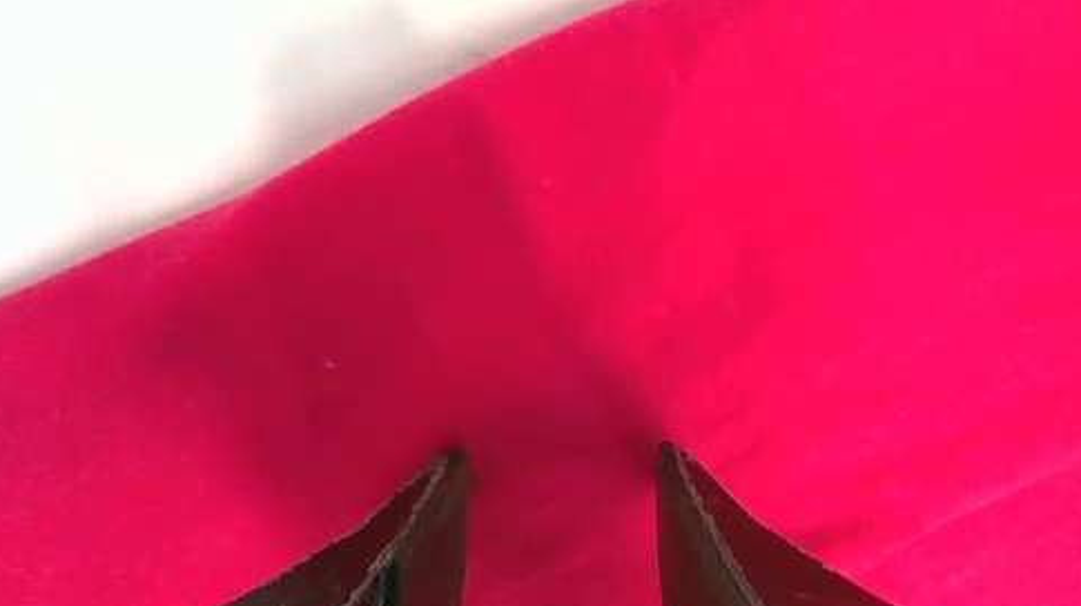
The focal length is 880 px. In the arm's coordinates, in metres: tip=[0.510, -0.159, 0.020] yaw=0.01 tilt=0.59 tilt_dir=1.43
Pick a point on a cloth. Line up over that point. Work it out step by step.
Cloth: at (879, 214)
Going straight down, the gripper lands at: (557, 466)
Offset right in the image ≈ 0.051 m
Offset up in the image ≈ 0.042 m
Image right, in the arm's axes = (cos(yaw), sin(yaw)) = (cos(0.01), sin(0.01)) = (1.000, 0.010)
Image up, in the arm's axes = (-sin(yaw), cos(yaw)) = (-0.010, 1.000)
Move = offset right × image right + offset up × image up = 0.051 × (1.000, 0.010) + 0.042 × (-0.010, 1.000) = (0.051, 0.043) m
New position = tip + move = (0.510, -0.159) + (0.051, 0.043) = (0.561, -0.116) m
Length of the move = √(0.051² + 0.043²) = 0.067 m
Lined up before moving (within 0.02 m)? 0.067 ≥ 0.02, so no
